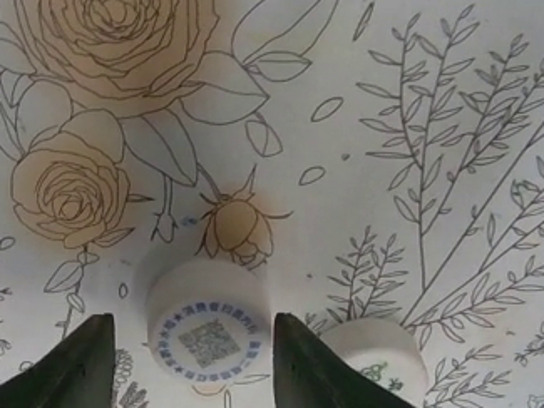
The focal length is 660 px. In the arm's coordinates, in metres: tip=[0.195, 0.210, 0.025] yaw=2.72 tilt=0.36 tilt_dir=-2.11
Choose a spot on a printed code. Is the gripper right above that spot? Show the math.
Printed code: pixel (210, 341)
Going straight down, the gripper lands at: (192, 325)
Error right in the image ≈ 0.004 m
Error up in the image ≈ -0.005 m
Image right, in the arm's axes = (cos(yaw), sin(yaw)) = (cos(2.72), sin(2.72)) = (-0.912, 0.409)
Image up, in the arm's axes = (-sin(yaw), cos(yaw)) = (-0.409, -0.912)
Move = error right * image right + error up * image up = 0.004 * (-0.912, 0.409) + (-0.005) * (-0.409, -0.912) = (-0.002, 0.006) m
Goal = tip + move = (0.195, 0.210) + (-0.002, 0.006) = (0.193, 0.216) m
Distance to move = sqrt((-0.002)^2 + 0.006^2) = 0.006 m
Lined up (within 0.02 m)? 0.006 < 0.02, so yes
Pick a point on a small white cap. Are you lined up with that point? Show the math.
Small white cap: pixel (206, 308)
Going straight down, the gripper lands at: (192, 325)
Error right in the image ≈ 0.004 m
Error up in the image ≈ 0.004 m
Image right, in the arm's axes = (cos(yaw), sin(yaw)) = (cos(2.72), sin(2.72)) = (-0.912, 0.409)
Image up, in the arm's axes = (-sin(yaw), cos(yaw)) = (-0.409, -0.912)
Move = error right * image right + error up * image up = 0.004 * (-0.912, 0.409) + 0.004 * (-0.409, -0.912) = (-0.005, -0.002) m
Goal = tip + move = (0.195, 0.210) + (-0.005, -0.002) = (0.190, 0.208) m
Distance to move = sqrt((-0.005)^2 + (-0.002)^2) = 0.005 m
Lined up (within 0.02 m)? 0.005 < 0.02, so yes
